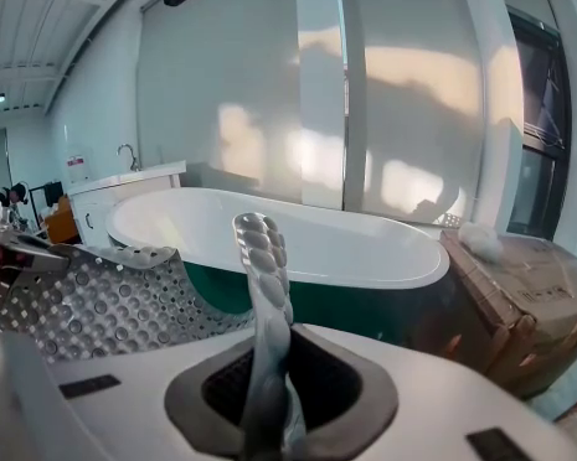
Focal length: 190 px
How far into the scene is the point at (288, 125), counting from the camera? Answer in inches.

38.2 inches

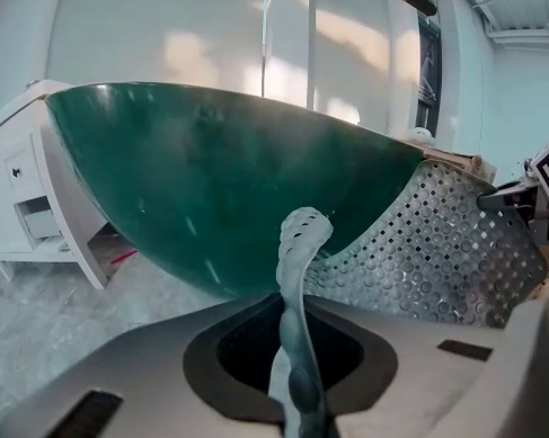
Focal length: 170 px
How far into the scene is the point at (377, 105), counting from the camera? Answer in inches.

39.6 inches

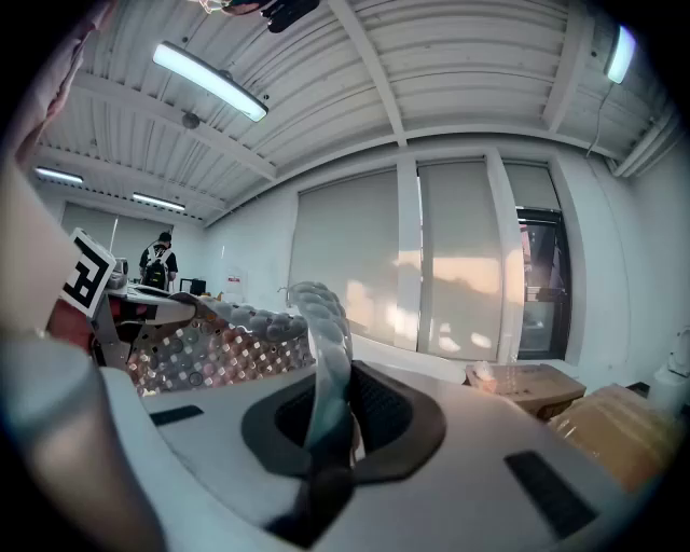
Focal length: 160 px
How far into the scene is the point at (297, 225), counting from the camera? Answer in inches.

89.8 inches

